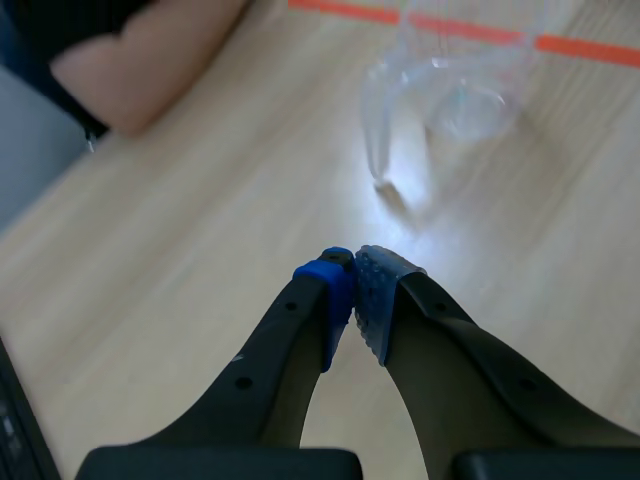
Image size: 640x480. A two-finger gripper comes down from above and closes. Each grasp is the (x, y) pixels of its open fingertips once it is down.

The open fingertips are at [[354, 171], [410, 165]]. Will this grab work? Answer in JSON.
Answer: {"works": true}

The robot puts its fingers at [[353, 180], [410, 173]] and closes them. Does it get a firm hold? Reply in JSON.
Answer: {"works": true}

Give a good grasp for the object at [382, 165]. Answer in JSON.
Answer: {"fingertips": [[359, 162], [407, 153]]}

